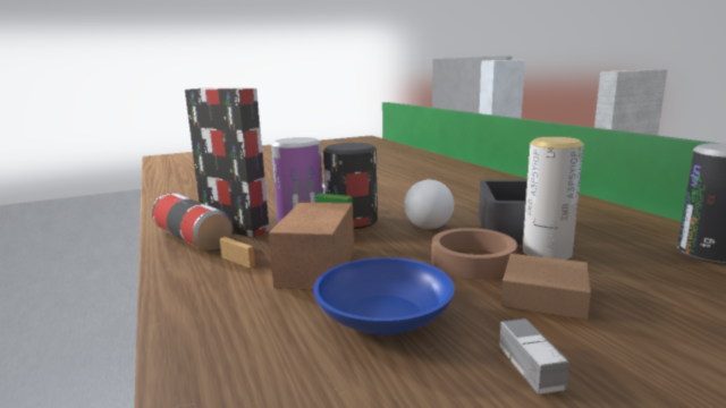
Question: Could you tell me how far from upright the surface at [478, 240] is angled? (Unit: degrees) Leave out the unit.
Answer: 0

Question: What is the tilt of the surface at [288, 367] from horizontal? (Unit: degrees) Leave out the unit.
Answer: 0

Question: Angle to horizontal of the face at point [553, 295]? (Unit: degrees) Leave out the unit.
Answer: 90

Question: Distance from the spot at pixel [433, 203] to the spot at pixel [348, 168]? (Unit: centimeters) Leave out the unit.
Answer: 12.0

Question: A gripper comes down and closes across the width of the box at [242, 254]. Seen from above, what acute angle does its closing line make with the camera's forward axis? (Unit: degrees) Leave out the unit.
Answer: 39

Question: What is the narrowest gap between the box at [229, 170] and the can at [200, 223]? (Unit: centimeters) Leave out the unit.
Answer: 0.7

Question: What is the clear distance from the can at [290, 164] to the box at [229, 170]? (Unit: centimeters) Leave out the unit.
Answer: 1.3

